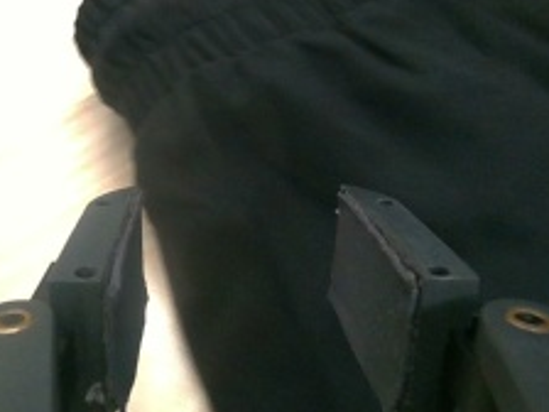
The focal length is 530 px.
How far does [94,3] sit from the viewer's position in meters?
0.20

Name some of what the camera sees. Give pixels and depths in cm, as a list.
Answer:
- elastic waistband [258,1]: 23.0 cm

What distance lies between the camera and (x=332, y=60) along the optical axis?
0.23 meters

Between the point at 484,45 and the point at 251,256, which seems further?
the point at 484,45

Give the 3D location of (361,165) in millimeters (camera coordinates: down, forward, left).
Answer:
(-15, 206, -31)

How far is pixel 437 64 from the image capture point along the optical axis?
243 millimetres

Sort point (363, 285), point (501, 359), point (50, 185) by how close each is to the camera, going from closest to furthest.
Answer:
point (501, 359)
point (363, 285)
point (50, 185)

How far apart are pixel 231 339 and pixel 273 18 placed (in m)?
0.14

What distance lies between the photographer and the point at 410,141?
220 millimetres

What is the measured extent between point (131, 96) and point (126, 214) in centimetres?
11.9

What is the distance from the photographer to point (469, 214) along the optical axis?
210mm

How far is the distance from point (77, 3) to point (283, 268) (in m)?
0.14

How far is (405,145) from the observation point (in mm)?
219

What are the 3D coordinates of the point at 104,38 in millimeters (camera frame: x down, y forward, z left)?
(-65, 196, 65)

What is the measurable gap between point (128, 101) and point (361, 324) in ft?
0.45

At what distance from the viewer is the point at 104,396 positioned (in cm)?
7.3

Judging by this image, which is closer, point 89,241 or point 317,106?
point 89,241

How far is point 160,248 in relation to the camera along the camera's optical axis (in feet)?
0.57
